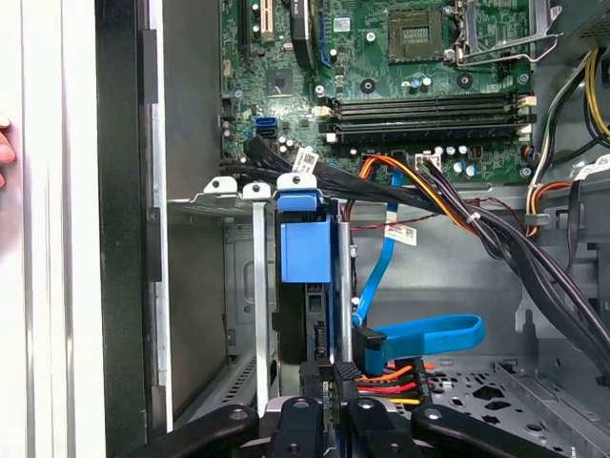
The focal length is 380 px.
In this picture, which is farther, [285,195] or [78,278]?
[78,278]

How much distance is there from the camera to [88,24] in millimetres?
350

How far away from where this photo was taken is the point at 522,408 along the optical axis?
0.239 meters

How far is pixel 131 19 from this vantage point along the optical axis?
157 millimetres

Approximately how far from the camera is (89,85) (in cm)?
34.9

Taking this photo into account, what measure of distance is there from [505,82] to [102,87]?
0.933ft

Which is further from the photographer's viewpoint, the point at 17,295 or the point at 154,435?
the point at 17,295

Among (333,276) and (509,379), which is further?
(509,379)

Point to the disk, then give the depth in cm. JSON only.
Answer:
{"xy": [305, 250], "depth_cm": 16.7}

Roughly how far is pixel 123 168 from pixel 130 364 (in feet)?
0.271

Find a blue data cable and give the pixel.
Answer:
(429, 334)

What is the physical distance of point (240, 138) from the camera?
0.314m

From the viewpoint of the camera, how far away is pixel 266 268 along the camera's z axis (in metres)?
0.173

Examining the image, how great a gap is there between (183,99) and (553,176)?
28.2 cm

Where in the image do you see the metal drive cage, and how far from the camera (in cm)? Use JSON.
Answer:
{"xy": [214, 200], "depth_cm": 18.3}

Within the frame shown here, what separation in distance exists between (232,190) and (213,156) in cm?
13.0

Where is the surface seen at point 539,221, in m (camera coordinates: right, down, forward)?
(0.166, -0.009, 0.263)

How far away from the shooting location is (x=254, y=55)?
0.314 m

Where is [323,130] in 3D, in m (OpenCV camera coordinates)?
(0.016, -0.080, 0.290)

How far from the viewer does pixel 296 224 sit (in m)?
0.167
